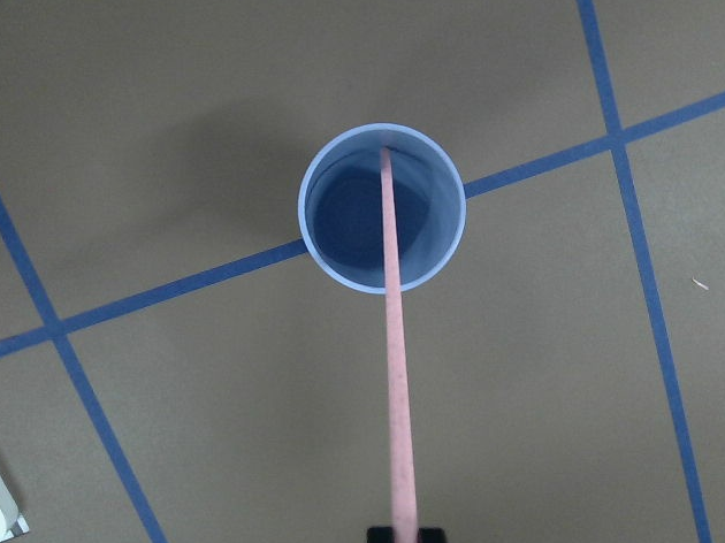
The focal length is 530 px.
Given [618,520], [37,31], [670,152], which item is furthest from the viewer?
[618,520]

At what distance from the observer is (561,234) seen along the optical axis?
369mm

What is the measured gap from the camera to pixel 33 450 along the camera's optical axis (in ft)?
1.205

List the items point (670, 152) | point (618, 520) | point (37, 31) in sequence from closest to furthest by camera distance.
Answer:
point (37, 31), point (670, 152), point (618, 520)

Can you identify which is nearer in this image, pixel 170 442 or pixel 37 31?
pixel 37 31

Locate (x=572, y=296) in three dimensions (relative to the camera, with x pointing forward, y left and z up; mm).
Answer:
(379, -149, -18)

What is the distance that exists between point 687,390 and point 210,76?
16.01 inches

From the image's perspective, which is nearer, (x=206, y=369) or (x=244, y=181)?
(x=244, y=181)

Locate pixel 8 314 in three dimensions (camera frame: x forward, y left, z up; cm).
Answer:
(34.7, 23.2, -2.8)

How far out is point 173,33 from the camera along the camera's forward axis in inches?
12.72

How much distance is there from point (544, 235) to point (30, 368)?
0.360 m

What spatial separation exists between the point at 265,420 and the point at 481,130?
0.816 feet

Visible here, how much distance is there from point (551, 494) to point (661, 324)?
15.2 cm

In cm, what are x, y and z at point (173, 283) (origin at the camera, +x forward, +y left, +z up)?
(35.3, 12.6, -0.8)

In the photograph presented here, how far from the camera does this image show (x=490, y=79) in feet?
1.130

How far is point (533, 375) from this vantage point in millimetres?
388

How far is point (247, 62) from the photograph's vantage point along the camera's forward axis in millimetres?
330

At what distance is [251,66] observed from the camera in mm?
330

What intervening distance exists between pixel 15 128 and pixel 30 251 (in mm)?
77

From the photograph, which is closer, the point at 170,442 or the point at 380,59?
the point at 380,59

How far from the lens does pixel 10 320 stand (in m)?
0.348

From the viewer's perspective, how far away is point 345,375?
37.6 cm

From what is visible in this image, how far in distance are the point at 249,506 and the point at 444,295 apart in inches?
8.28
